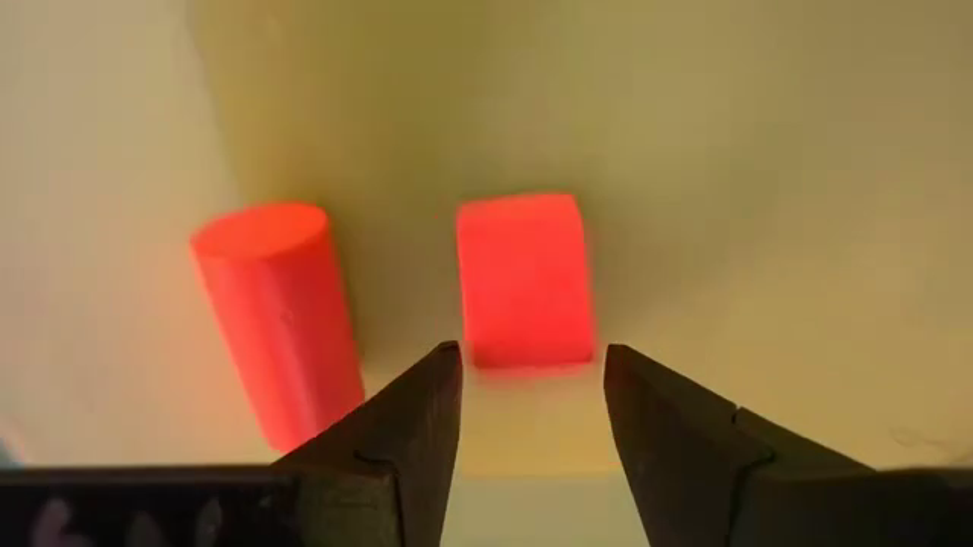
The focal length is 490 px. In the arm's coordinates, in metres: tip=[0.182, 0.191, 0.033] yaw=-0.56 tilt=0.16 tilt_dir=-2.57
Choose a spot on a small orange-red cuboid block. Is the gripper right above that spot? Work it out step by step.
Small orange-red cuboid block: pixel (523, 281)
Where the gripper would land: (536, 363)
Gap right in the picture ~ -0.004 m
Gap up in the picture ~ 0.019 m
Picture right, in the arm's axes = (cos(yaw), sin(yaw)) = (cos(-0.56), sin(-0.56)) = (0.847, -0.531)
Picture up, in the arm's axes = (-sin(yaw), cos(yaw)) = (0.531, 0.847)
Move = gap right * picture right + gap up * picture up = -0.004 * (0.847, -0.531) + 0.019 * (0.531, 0.847) = (0.007, 0.018) m
New position = tip + move = (0.182, 0.191) + (0.007, 0.018) = (0.189, 0.209) m
Distance to move = sqrt(0.007**2 + 0.018**2) = 0.019 m
Lined up (within 0.02 m)? 0.019 < 0.02, so yes
